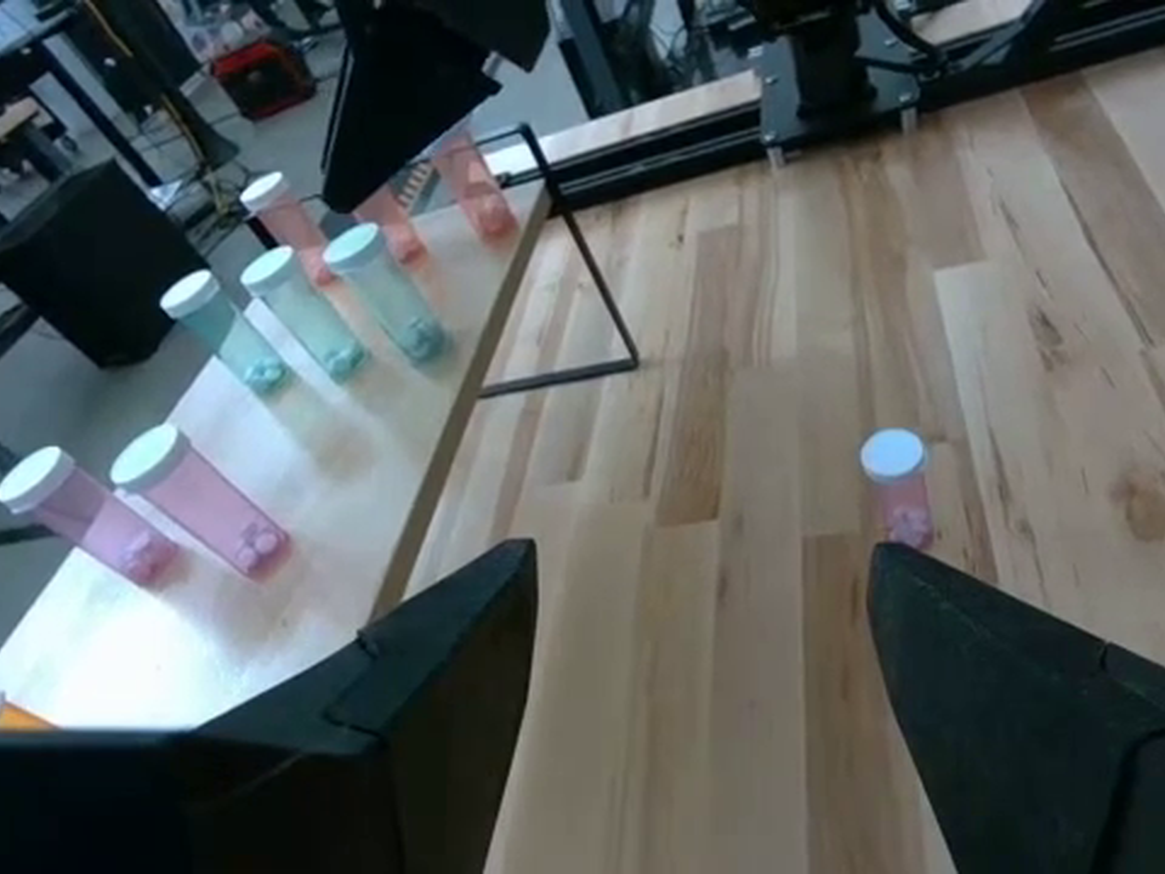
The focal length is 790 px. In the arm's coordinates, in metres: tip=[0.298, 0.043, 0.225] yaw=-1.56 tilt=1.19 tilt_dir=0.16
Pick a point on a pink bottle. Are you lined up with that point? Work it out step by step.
Pink bottle: pixel (49, 494)
Where the gripper would land, going straight down: below the picture
Error right in the picture ≈ -0.269 m
Error up in the picture ≈ 0.136 m
Picture right, in the arm's axes = (cos(yaw), sin(yaw)) = (cos(-1.56), sin(-1.56)) = (0.011, -1.000)
Picture up, in the arm's axes = (-sin(yaw), cos(yaw)) = (1.000, 0.011)
Move = error right × picture right + error up × picture up = -0.269 × (0.011, -1.000) + 0.136 × (1.000, 0.011) = (0.133, 0.270) m
Target = tip + move = (0.298, 0.043) + (0.133, 0.270) = (0.431, 0.313) m
Distance to move = √(0.133² + 0.270²) = 0.301 m
Lined up (within 0.02 m)? 0.301 ≥ 0.02, so no
